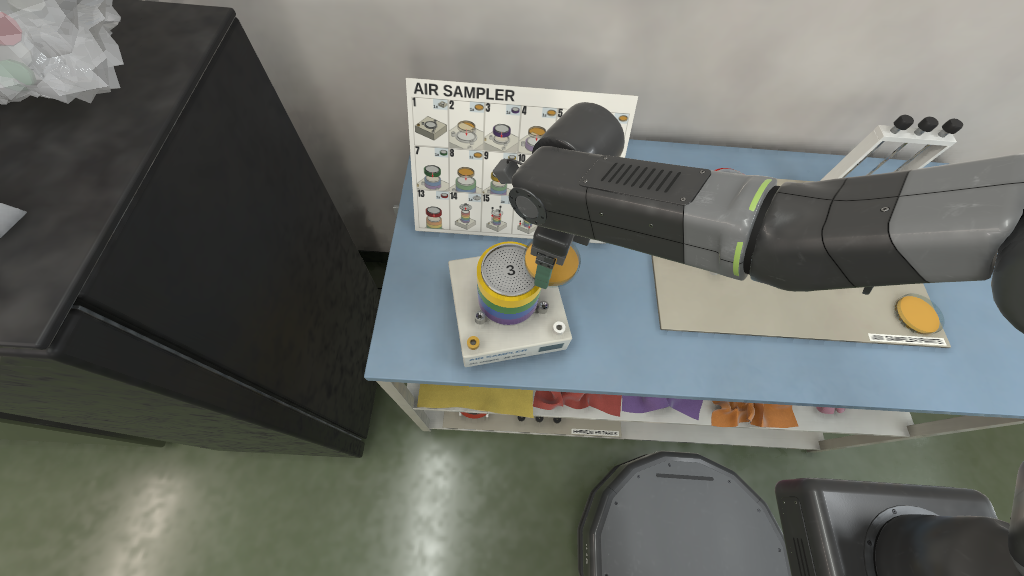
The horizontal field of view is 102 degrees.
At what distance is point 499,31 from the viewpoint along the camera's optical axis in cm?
86.6

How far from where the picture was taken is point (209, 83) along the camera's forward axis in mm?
570

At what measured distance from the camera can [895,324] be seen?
875mm

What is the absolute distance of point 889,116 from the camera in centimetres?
100.6

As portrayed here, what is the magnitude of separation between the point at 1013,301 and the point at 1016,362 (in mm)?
1045

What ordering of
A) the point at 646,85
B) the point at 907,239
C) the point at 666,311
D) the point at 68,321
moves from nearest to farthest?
the point at 907,239, the point at 68,321, the point at 666,311, the point at 646,85

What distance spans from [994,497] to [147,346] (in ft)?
7.902

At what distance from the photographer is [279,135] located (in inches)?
29.58

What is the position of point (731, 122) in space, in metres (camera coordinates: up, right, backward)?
(0.410, 0.543, -1.042)

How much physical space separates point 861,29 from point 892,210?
0.895 m

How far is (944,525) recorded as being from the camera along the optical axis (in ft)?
1.580

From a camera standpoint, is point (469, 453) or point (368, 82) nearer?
point (368, 82)

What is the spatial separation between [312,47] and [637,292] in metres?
0.878

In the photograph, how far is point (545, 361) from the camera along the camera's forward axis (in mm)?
806

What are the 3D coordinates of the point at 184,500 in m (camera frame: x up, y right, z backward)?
(-0.669, -1.032, -1.326)

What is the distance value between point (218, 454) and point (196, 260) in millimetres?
1148

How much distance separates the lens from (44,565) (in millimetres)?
1234

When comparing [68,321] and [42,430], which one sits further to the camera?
[42,430]

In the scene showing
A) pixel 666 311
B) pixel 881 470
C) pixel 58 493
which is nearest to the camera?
pixel 666 311

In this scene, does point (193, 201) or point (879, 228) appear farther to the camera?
point (193, 201)

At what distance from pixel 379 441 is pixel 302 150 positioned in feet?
3.267

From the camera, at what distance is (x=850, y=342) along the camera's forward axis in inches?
33.83

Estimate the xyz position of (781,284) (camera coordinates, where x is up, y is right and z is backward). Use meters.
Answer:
(0.002, 0.185, -0.288)
